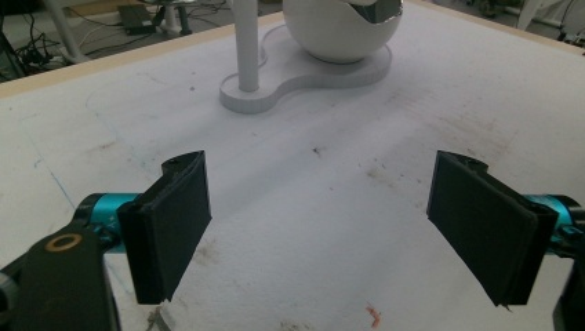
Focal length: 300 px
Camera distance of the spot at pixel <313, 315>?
6.5 in
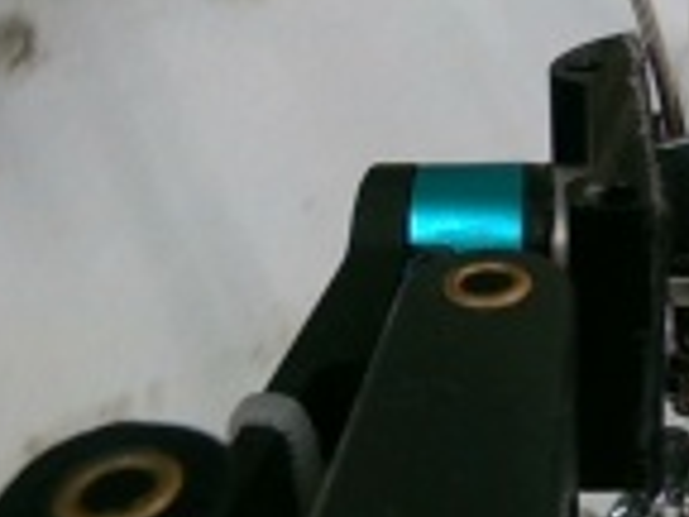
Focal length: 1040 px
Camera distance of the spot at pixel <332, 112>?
12.7 in
